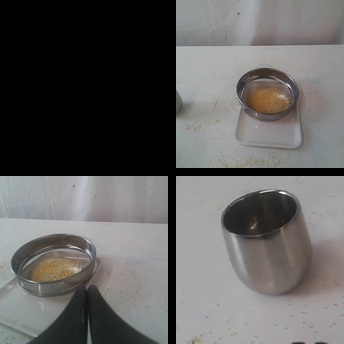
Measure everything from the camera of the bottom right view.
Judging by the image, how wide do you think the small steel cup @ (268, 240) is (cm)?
7.0
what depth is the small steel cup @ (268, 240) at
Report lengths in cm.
27.4
